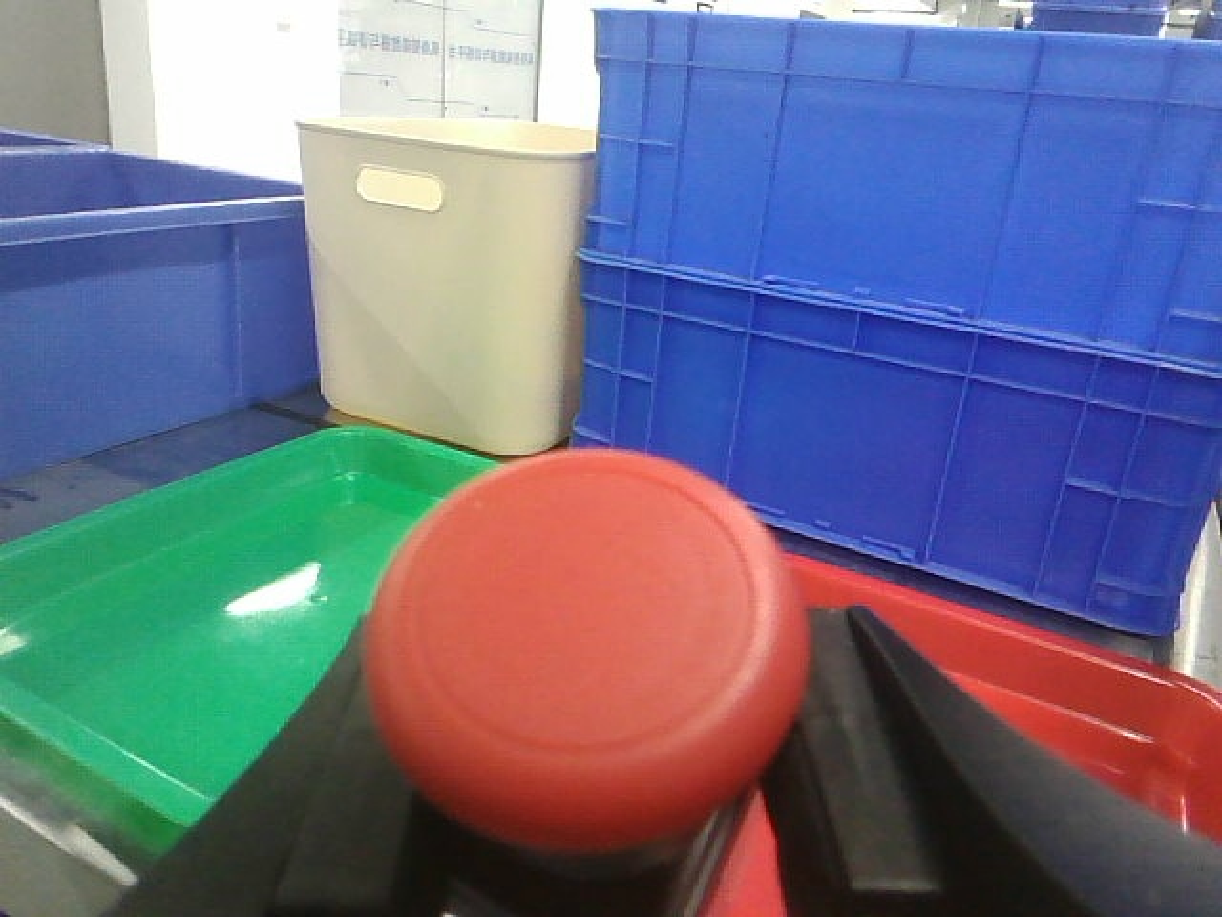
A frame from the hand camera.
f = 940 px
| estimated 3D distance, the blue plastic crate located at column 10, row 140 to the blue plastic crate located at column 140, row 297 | 0.482 m |
